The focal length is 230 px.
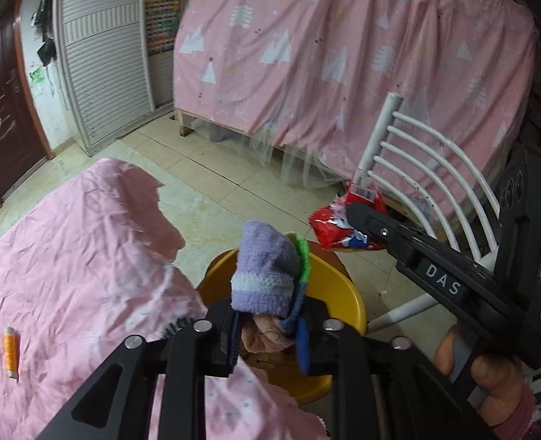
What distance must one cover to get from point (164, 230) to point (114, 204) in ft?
0.604

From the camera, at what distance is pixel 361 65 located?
843mm

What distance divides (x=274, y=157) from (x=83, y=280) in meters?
1.323

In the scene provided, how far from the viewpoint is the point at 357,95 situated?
0.949m

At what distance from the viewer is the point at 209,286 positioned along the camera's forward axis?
297 mm

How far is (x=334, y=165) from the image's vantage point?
108.2 centimetres

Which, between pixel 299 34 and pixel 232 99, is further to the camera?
pixel 232 99

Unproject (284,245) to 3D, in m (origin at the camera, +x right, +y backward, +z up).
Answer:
(0.006, -0.097, -0.011)

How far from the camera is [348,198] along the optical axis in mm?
167

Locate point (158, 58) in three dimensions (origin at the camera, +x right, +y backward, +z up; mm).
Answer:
(-1018, -1510, 1499)

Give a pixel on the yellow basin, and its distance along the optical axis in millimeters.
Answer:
(344, 289), 313 millimeters

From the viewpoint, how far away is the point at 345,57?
0.866 meters

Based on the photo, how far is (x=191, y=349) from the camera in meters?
0.062

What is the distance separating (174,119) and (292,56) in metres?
1.379

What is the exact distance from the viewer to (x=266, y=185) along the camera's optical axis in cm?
136.7

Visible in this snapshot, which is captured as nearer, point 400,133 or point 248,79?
point 400,133

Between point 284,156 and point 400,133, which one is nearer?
point 400,133

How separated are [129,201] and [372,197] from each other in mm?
274
